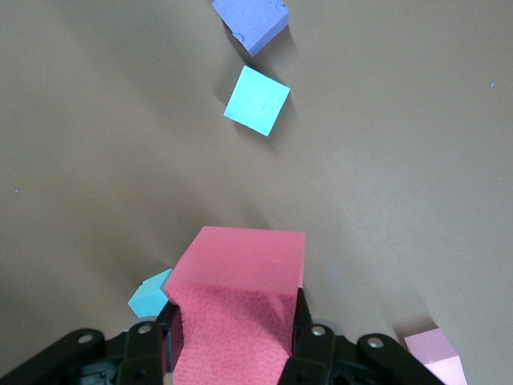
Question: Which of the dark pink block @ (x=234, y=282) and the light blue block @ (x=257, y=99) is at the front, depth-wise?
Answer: dark pink block

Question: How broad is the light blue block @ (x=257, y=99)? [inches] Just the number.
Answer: 2.3

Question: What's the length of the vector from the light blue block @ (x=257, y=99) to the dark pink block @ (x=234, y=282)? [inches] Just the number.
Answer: 10.8

